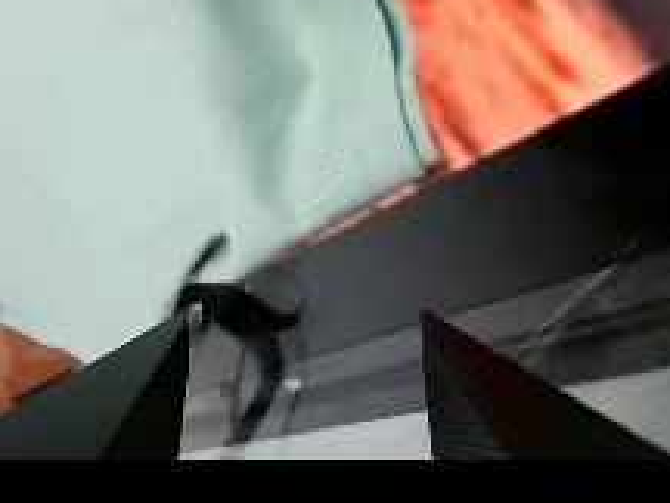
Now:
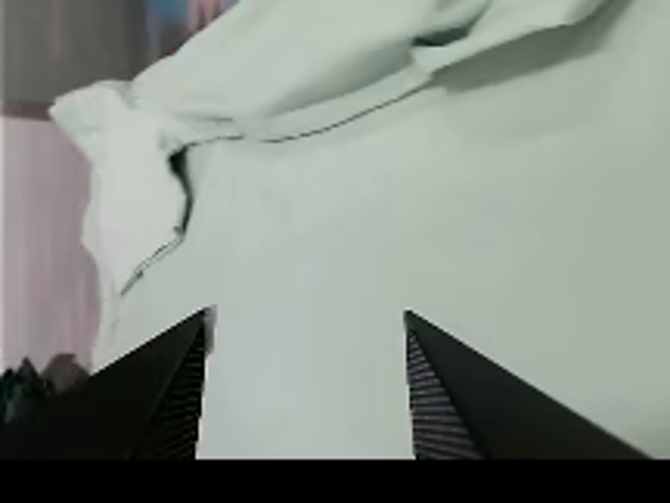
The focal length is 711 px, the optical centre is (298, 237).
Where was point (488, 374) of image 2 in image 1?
on the gripper
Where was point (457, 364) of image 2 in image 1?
on the gripper
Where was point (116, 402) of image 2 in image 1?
on the gripper
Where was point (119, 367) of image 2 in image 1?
on the gripper
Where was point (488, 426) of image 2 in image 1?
on the gripper
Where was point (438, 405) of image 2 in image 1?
on the gripper
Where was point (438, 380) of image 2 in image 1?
on the gripper
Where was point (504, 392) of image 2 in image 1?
on the gripper
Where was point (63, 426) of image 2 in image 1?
on the gripper
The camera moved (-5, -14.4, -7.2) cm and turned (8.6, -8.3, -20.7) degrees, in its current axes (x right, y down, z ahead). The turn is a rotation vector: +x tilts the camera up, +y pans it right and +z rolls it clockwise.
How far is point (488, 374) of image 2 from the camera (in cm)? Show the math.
Match in image 1: it moves with the camera, so can't triangulate
Depth by eye ≈ 13.0 cm
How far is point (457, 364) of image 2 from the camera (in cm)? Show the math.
Match in image 1: it moves with the camera, so can't triangulate
Depth by eye ≈ 13.5 cm
